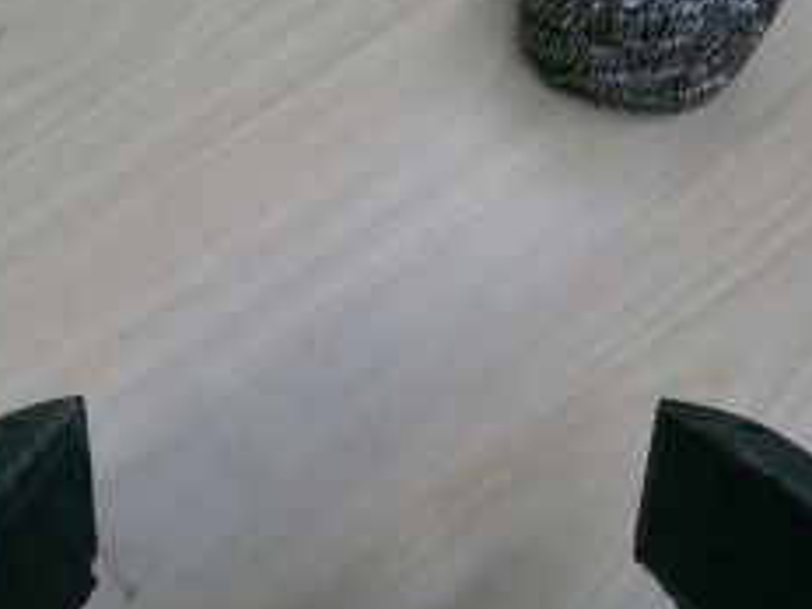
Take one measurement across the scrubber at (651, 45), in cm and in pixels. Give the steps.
Actual span ≈ 5.0 cm
Opposite edges: (523, 45), (754, 45)
Span in the image = 754 − 523 = 231 px
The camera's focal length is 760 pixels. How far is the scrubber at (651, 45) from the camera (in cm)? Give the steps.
Depth = focal length × actual span ÷ span in the image = 760 × 5.0 ÷ 231 = 16.5 cm
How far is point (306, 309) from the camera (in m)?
0.167
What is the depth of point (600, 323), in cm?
16.1
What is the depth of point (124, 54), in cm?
20.3
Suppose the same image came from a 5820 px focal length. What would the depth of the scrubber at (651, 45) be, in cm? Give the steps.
Depth = focal length × actual span ÷ span in the image = 5820 × 5.0 ÷ 231 = 126.0 cm
